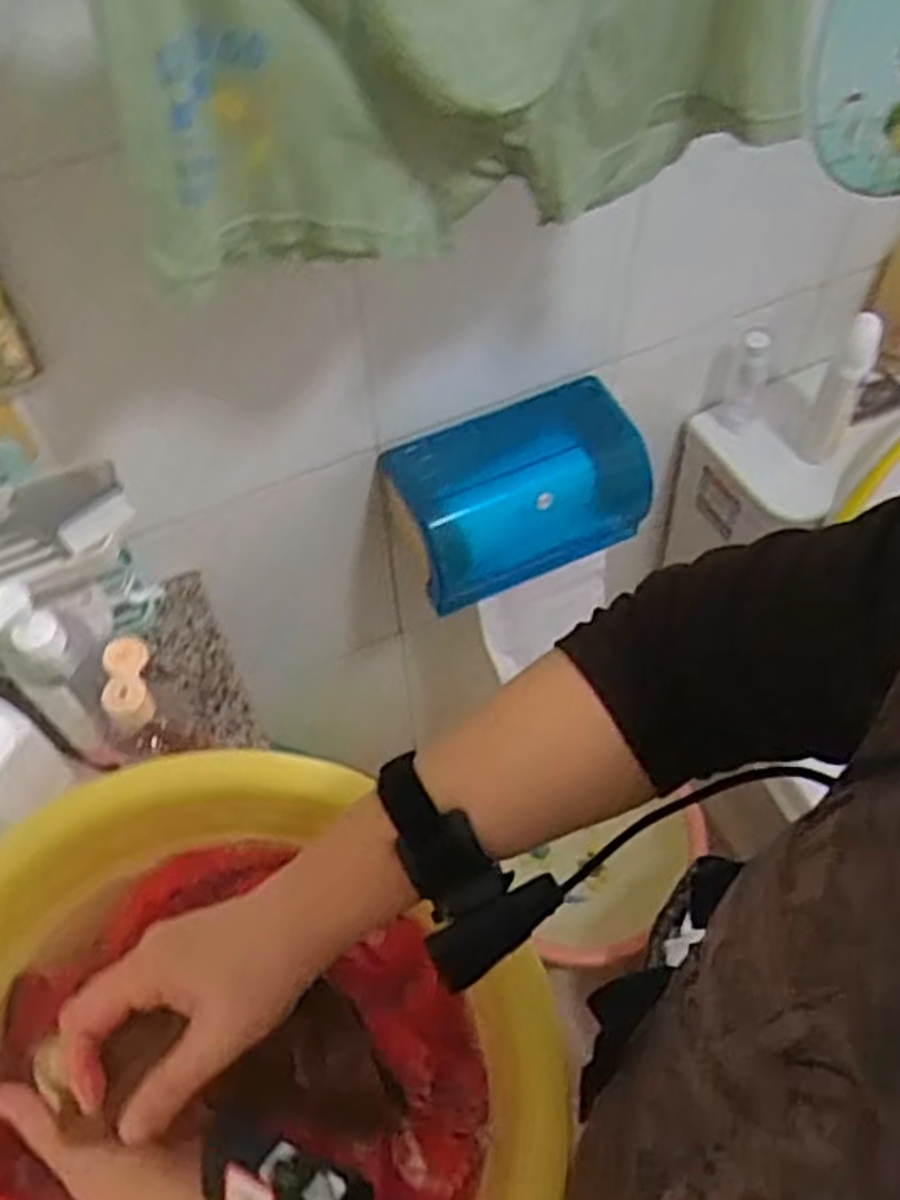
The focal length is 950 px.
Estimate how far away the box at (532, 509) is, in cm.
91.5
